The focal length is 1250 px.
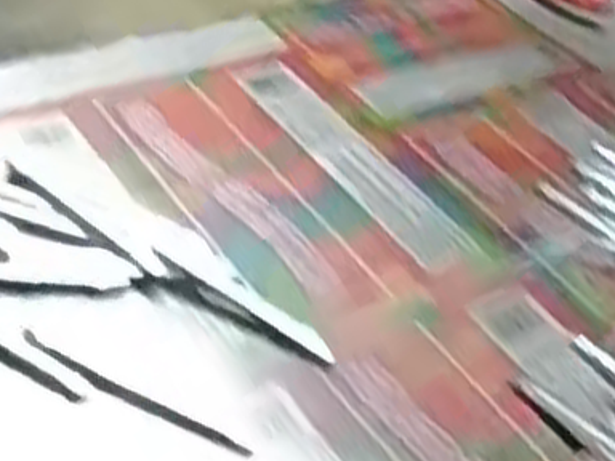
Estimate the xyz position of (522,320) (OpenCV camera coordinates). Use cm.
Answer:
(8.1, 3.4, 47.3)

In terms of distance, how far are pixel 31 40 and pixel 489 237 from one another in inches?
9.92

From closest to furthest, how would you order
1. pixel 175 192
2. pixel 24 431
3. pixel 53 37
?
pixel 24 431 < pixel 175 192 < pixel 53 37

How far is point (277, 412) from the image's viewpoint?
1.384 feet

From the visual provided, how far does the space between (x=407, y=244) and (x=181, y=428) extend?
0.13 metres

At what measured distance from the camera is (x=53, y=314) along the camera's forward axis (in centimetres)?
44.2

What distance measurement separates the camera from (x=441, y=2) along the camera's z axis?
67.4 centimetres

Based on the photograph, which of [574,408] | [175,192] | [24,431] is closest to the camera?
[24,431]

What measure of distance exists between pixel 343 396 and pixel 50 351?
10.1cm

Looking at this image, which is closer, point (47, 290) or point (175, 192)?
point (47, 290)

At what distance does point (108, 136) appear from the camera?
0.53 m

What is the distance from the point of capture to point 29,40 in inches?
23.96

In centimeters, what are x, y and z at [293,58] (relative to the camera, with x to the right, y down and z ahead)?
(-0.7, -8.4, 60.4)

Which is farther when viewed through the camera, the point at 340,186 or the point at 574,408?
the point at 340,186

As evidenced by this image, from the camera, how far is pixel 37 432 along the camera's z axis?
0.40 metres

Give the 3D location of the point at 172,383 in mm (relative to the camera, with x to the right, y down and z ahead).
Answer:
(-46, 51, 426)

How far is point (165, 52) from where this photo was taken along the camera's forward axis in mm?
586

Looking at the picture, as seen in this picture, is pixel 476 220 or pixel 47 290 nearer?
pixel 47 290

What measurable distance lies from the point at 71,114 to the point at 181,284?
0.12 m

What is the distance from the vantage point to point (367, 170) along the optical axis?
0.54 m

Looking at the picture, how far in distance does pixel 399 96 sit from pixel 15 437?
10.72 inches

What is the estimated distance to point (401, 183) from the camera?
53.0 centimetres

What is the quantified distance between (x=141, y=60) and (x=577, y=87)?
217mm
